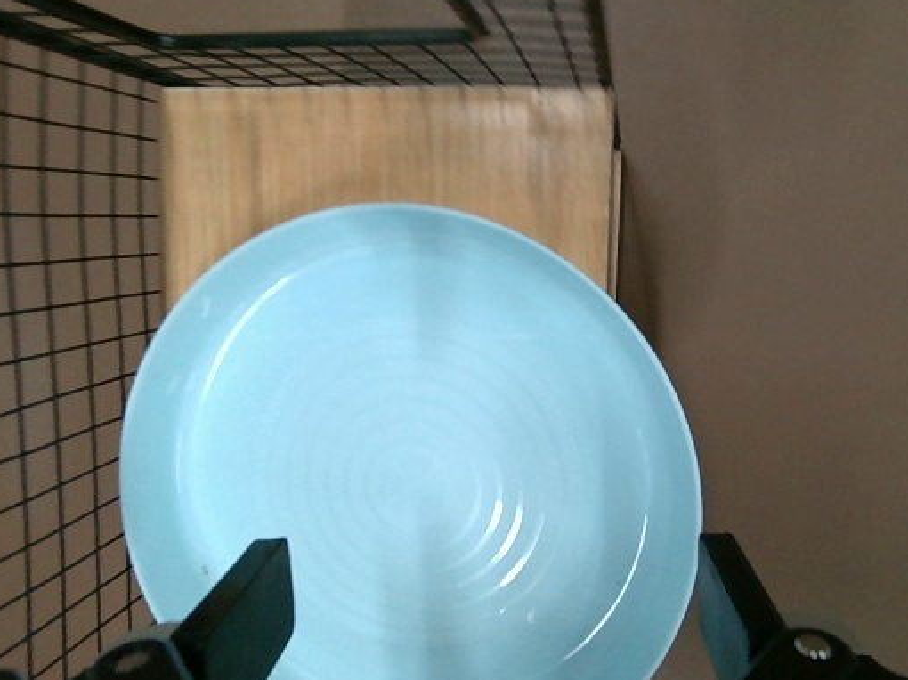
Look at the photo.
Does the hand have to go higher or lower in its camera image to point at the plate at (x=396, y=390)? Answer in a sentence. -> In the gripper's camera frame, the direction toward the plate is up.
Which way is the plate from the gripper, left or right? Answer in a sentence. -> Relative to my fingers, the plate is on my left.
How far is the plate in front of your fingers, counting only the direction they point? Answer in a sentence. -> Along the gripper's pointing direction, the plate lies ahead of the fingertips by 2.2 inches.
